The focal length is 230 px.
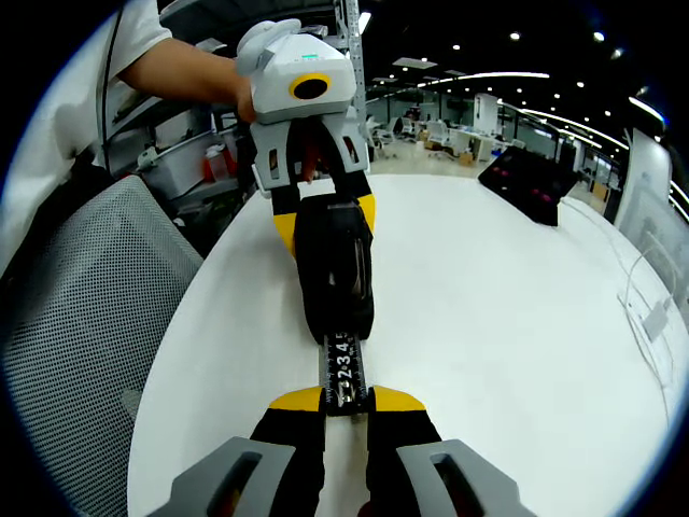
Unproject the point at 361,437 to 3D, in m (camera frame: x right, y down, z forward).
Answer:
(0.007, 0.090, 0.102)

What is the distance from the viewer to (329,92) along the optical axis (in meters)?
0.124

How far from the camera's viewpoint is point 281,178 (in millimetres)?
160

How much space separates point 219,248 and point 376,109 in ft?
19.100

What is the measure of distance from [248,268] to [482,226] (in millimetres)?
290

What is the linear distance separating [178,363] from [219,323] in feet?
0.168

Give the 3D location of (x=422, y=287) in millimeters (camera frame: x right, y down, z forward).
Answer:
(63, 12, 186)

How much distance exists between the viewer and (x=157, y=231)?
8.26 inches

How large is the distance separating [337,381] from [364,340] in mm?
42

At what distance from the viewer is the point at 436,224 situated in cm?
26.5

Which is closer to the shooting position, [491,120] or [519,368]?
[519,368]

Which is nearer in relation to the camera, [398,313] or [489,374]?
[489,374]

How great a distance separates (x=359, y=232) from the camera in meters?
0.124

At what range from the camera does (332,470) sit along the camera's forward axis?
0.286ft

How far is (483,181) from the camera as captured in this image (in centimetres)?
42.9

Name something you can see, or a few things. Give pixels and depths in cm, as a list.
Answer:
- blade (342, 380): 11.6 cm
- case (334, 269): 12.8 cm

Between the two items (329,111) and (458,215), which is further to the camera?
(458,215)

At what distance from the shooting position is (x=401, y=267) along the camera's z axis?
0.207 meters
